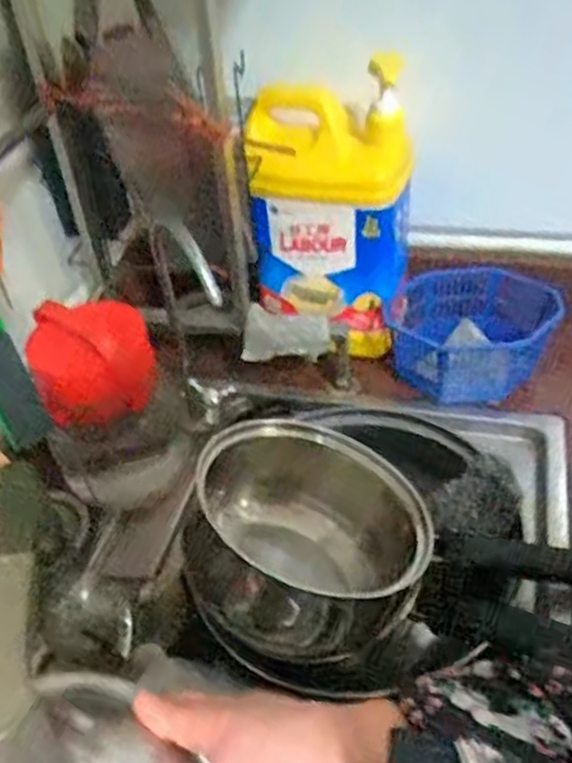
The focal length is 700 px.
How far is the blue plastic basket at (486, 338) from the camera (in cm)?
70.1
